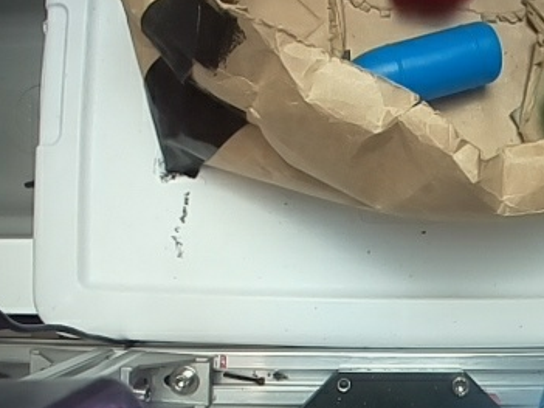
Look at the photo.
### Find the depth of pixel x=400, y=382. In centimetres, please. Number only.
24.7

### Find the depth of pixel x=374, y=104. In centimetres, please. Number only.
16.3

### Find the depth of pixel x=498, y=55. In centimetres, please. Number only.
24.0

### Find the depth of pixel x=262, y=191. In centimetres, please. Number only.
27.7

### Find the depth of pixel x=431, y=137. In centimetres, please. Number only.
15.8

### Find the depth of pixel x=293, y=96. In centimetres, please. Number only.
17.0

